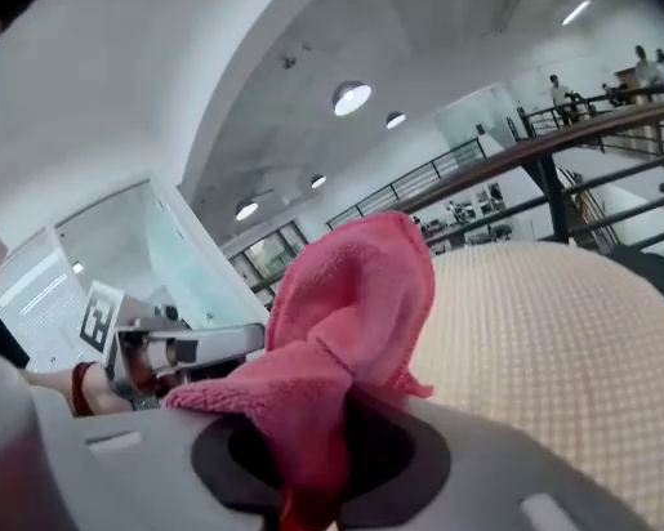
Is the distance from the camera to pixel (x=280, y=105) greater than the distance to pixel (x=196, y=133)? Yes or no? Yes
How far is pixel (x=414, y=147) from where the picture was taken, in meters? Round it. 5.2
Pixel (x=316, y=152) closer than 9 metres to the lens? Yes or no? Yes
